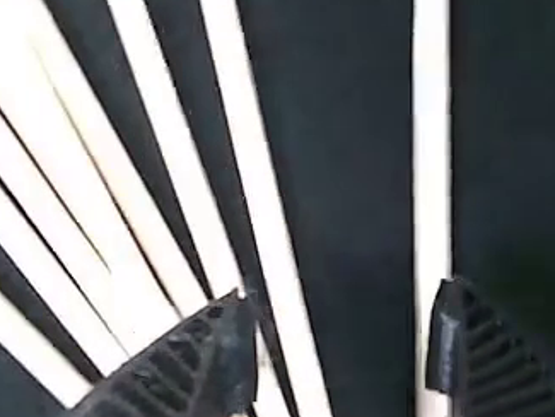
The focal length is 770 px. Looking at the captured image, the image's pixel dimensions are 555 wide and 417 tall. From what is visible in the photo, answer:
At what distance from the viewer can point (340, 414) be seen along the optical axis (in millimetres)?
153

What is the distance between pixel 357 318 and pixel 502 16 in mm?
62

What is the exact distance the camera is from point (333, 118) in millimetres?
141

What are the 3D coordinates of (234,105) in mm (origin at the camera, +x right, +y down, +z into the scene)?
(-8, -18, 139)

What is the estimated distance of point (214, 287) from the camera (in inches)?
5.71

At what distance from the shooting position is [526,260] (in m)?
0.147

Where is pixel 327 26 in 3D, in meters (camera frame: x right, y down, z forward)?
(0.009, -0.032, 0.137)

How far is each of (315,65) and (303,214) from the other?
1.08 inches

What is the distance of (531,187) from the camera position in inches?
5.69

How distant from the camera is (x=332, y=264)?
146mm

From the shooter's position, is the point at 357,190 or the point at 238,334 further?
the point at 357,190

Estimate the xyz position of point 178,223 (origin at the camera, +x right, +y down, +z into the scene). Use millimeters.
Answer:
(-18, 3, 144)

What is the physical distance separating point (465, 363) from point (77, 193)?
0.075 meters

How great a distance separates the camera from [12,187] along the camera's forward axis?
0.141 metres

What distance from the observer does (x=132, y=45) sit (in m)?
0.136

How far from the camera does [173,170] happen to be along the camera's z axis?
140 millimetres

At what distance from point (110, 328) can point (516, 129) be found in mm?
84

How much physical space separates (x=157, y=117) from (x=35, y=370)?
2.09 inches

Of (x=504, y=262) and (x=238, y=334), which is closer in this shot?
(x=238, y=334)

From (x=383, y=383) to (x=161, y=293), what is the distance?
47 millimetres
